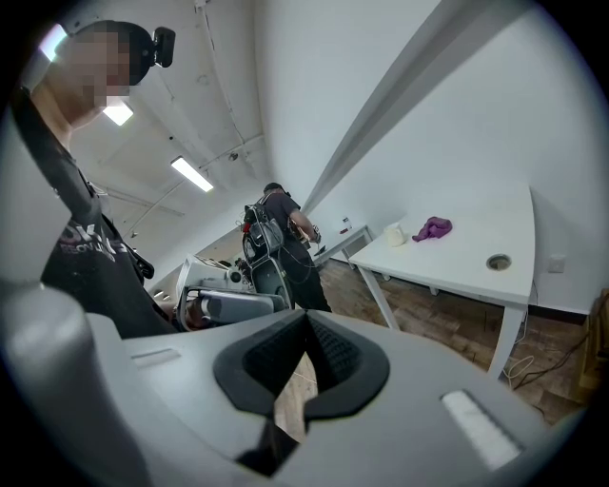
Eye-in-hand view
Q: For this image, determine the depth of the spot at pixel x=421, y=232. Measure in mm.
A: About 552 millimetres.
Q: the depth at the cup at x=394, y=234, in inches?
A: Estimated at 23.5 inches.
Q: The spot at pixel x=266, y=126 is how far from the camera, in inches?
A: The spot at pixel x=266, y=126 sits about 78.2 inches away.
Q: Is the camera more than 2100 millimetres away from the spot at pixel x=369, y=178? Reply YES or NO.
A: NO
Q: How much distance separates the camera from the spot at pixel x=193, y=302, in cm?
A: The camera is 14.8 centimetres from the spot at pixel x=193, y=302.
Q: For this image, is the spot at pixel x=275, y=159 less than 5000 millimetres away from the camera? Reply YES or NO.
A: YES
